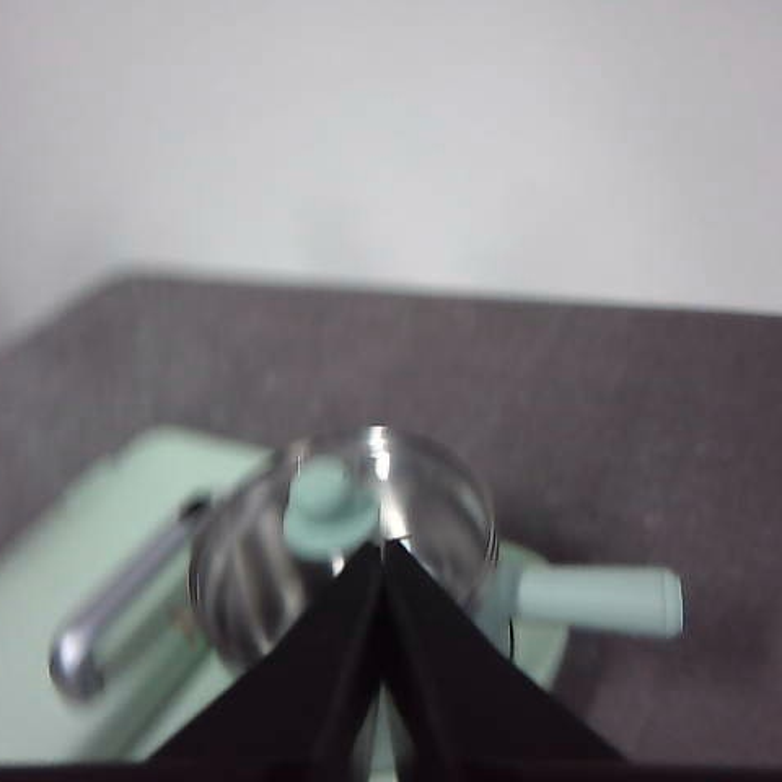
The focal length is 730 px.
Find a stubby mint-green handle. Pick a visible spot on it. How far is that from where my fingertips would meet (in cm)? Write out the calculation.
Where the fingertips would meet: pixel (385, 564), depth ≈ 12.3 cm
Stubby mint-green handle: pixel (636, 601), depth ≈ 33.9 cm
Forward = object depth - fingertip depth = 33.9 - 12.3 = 21.6 cm
Right of the fingertips ≈ 11.7 cm
Down from the fingertips ≈ 6.9 cm
Distance = √(forward² + right² + down²) = √(21.6² + 11.7² + 6.9²) = 25.5 cm
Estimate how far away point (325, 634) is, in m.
0.089
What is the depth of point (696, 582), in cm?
47.8
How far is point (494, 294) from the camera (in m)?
0.825
